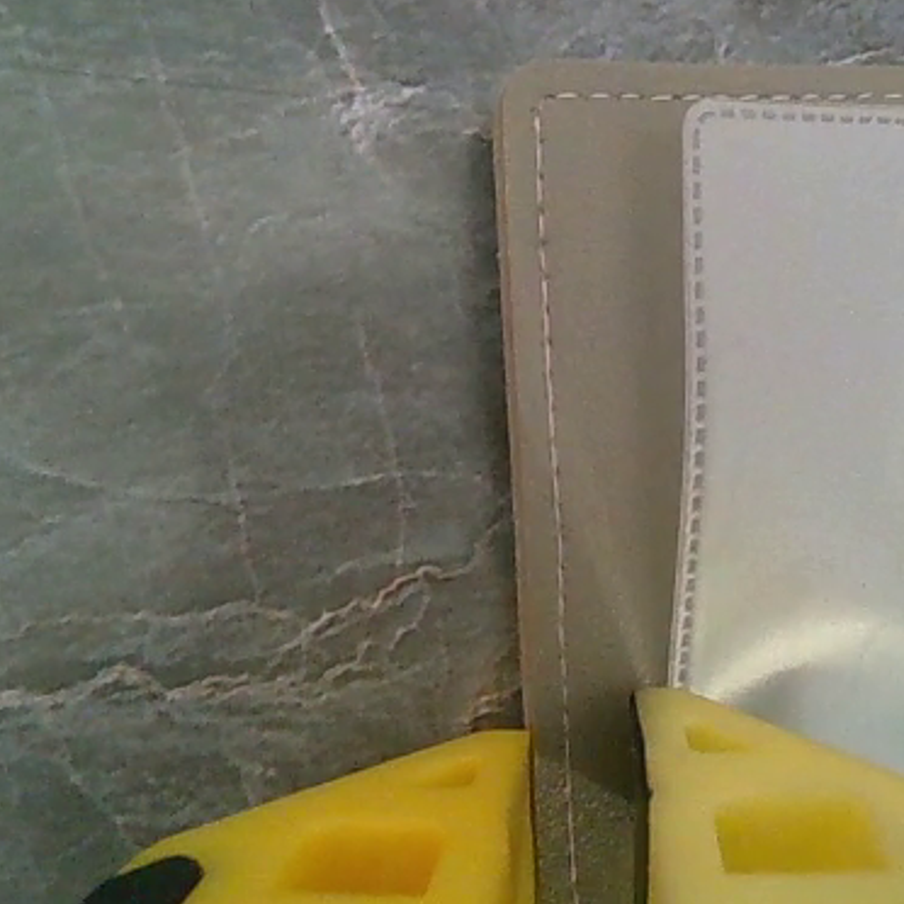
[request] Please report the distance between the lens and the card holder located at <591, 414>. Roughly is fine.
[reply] Around 9 cm
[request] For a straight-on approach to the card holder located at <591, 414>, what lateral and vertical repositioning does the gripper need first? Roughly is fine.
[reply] 0 cm to the right, then 3 cm up
